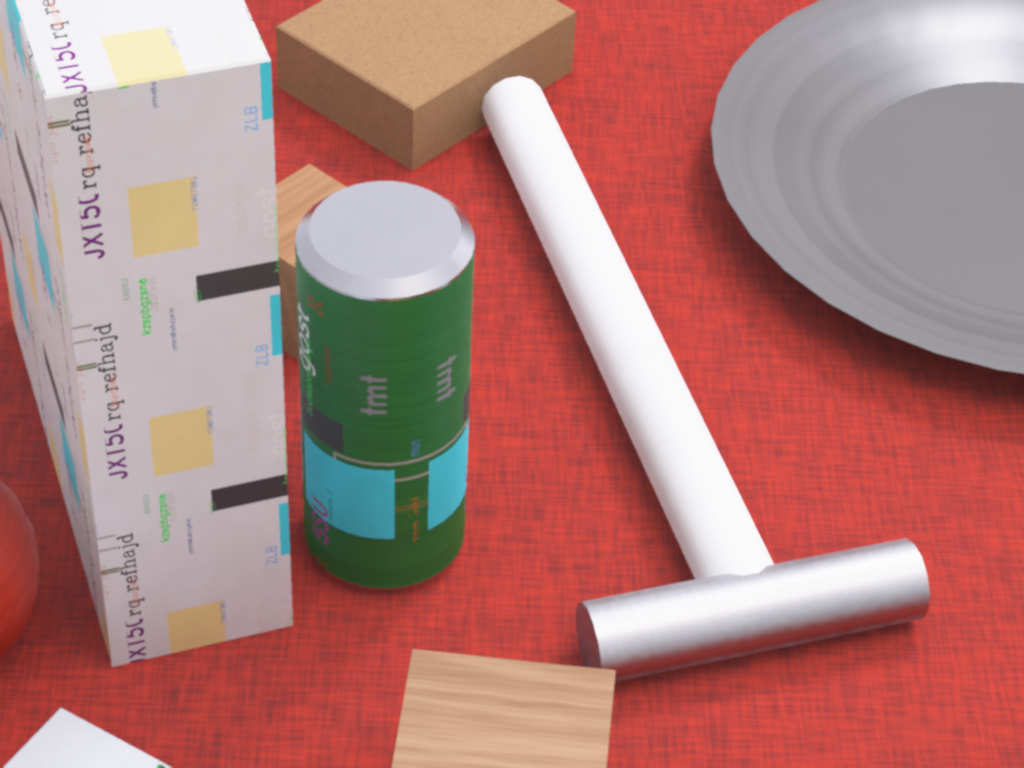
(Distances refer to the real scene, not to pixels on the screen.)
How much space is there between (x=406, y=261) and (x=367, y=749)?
0.153 meters

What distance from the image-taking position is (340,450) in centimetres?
74.3

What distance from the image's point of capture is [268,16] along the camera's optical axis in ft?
3.344

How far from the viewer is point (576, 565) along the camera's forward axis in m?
0.799

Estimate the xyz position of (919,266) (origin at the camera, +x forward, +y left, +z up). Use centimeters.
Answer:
(91.0, -15.3, 4.4)

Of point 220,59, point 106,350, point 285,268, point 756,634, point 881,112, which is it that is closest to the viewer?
point 220,59

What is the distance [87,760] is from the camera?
0.701 metres

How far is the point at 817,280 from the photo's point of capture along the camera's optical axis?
2.878 feet

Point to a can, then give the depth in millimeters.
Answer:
(384,381), 719 millimeters

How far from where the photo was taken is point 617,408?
84.2 cm

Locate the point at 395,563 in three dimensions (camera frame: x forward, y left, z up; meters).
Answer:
(0.775, 0.037, -0.057)

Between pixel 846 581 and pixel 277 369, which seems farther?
pixel 846 581

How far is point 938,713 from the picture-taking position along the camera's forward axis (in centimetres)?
75.9

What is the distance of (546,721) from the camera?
677mm

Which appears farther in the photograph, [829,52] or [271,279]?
[829,52]

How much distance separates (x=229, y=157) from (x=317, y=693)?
19.6cm

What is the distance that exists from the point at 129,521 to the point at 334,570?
0.088 m

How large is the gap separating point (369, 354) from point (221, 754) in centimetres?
13.3
